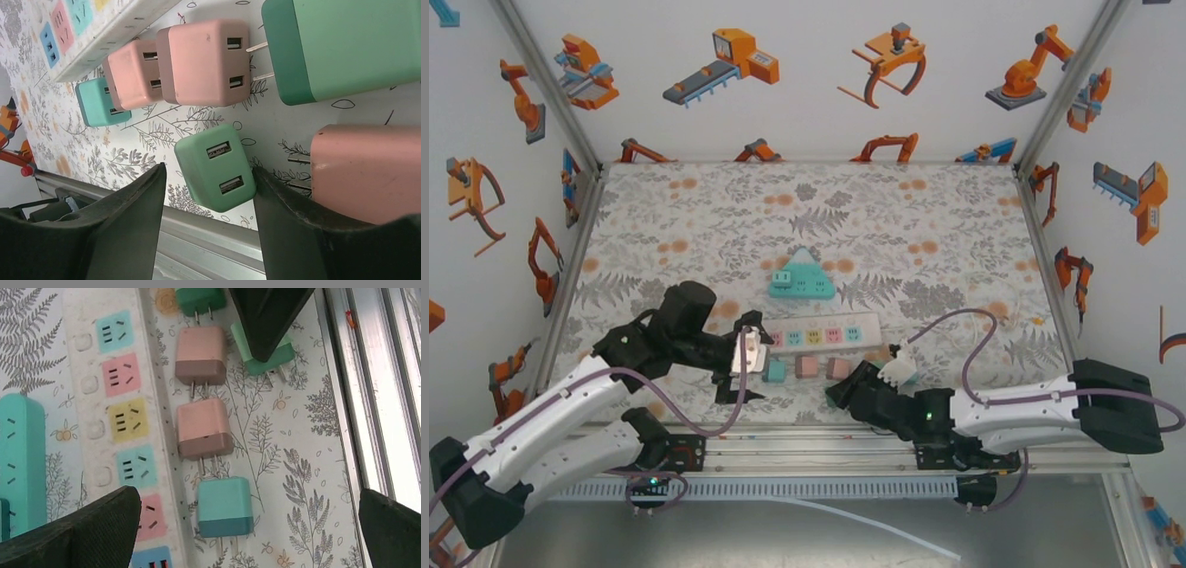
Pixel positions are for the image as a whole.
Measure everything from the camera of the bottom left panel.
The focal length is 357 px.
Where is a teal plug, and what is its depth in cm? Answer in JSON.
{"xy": [223, 507], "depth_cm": 28.2}
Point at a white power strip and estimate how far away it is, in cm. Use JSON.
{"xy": [125, 432], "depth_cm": 30.2}
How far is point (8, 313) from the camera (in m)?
0.38
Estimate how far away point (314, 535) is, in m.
0.29
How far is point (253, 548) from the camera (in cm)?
29.9
